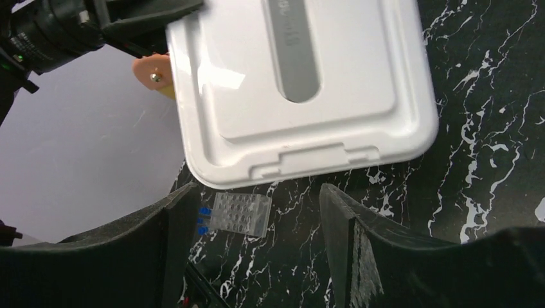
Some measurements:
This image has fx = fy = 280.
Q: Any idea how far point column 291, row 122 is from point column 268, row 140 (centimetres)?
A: 2.4 cm
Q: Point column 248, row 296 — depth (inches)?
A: 19.7 in
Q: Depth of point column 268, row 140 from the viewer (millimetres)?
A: 235 mm
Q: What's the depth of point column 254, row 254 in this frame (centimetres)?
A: 52.3 cm
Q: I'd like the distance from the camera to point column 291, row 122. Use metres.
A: 0.229 m
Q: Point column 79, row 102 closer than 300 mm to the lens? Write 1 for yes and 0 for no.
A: 0
